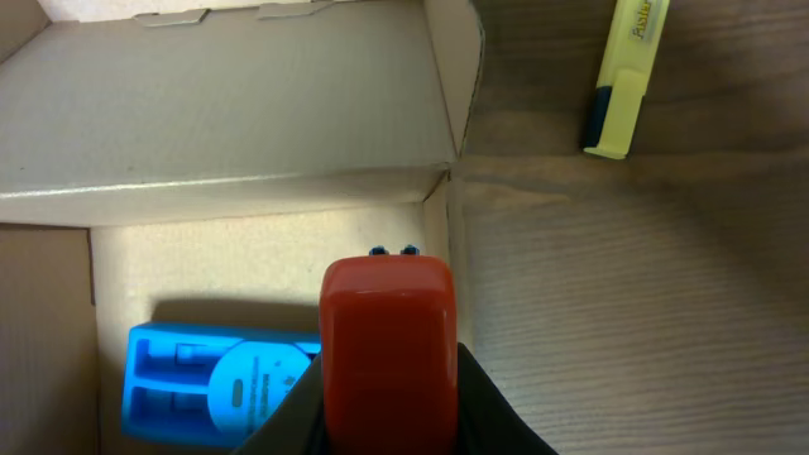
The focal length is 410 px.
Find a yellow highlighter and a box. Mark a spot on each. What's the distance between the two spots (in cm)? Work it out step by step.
Yellow highlighter: pixel (638, 19), depth ~ 21.0 cm
Box: pixel (231, 139), depth ~ 13.3 cm
Gap in the image plane ~ 19.5 cm
Depth gap = 21.0 - 13.3 = 7.7 cm
Total distance = sqrt(gap in the image plane**2 + depth gap**2) = sqrt(19.5**2 + 7.7**2) = 21.0 cm
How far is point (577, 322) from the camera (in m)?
0.22
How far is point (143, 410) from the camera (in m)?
0.20
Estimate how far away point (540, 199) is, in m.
0.22
